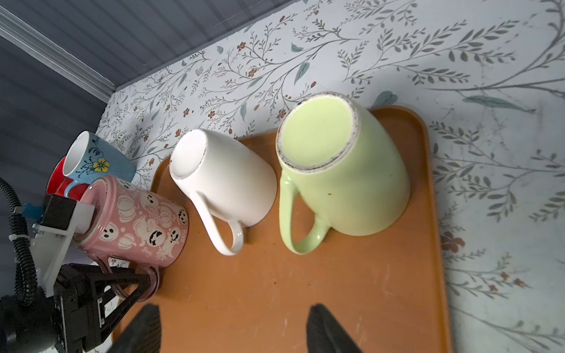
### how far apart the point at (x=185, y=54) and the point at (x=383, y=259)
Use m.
0.538 metres

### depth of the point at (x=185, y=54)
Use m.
0.563 metres

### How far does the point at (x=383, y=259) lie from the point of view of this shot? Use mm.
236 millimetres

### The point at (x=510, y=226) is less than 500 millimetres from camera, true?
yes

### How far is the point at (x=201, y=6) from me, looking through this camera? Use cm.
47.9 centimetres

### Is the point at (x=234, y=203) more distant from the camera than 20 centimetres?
yes

